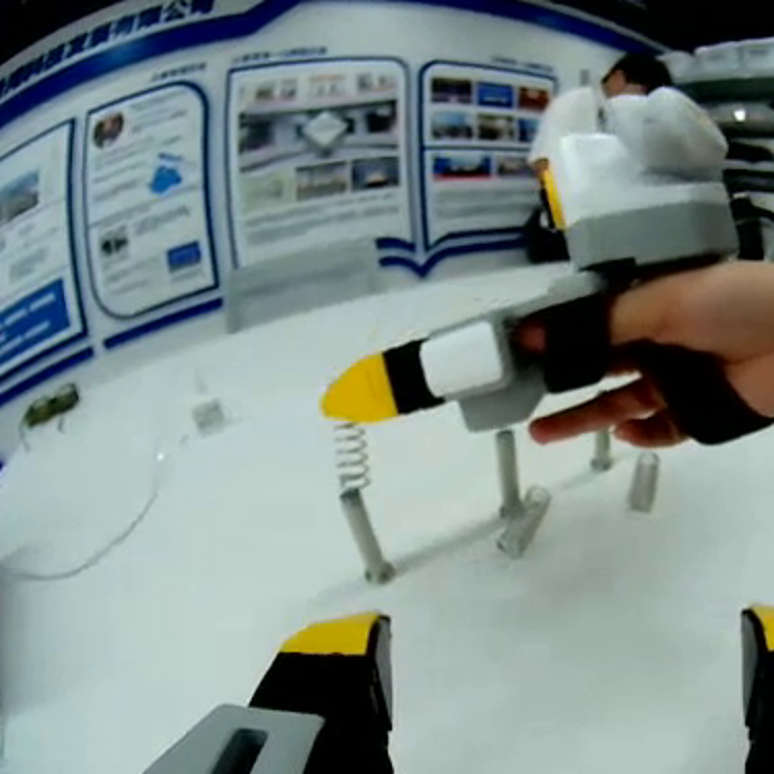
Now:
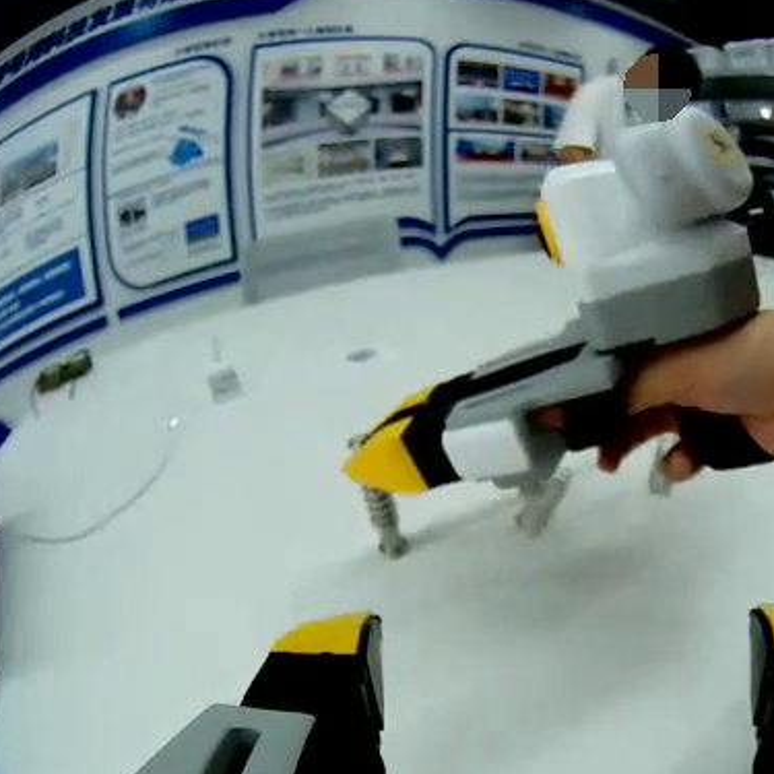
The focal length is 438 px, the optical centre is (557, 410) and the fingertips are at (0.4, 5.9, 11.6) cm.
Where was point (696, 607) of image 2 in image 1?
[686, 615]
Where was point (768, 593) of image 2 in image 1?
[759, 595]
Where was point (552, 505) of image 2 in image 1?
[535, 525]
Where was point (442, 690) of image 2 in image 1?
[438, 706]
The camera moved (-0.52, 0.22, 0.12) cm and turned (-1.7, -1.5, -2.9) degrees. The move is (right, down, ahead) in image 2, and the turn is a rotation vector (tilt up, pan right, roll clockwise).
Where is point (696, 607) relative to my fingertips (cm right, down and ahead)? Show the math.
Same point in image 1: (686, 615)
Lens distortion: too large to triangulate
Depth by eye ≈ 19.0 cm
Right of the camera ≈ 6.8 cm
Down from the camera ≈ 9.6 cm
Offset = (right, down, depth) - fingertips = (6.8, 9.6, 19.0) - (0.4, 5.9, 11.6) = (6.4, 3.7, 7.4) cm
Is that point where the fingertips would close? no
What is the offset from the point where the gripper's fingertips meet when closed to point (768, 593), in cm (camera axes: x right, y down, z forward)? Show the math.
Same point in image 1: (759, 595)
Lens distortion: too large to triangulate
Depth by eye ≈ 19.3 cm
Right of the camera ≈ 10.9 cm
Down from the camera ≈ 9.5 cm
Offset = (right, down, depth) - fingertips = (10.9, 9.5, 19.3) - (0.4, 5.9, 11.6) = (10.5, 3.6, 7.7) cm
Is that point where the fingertips would close? no
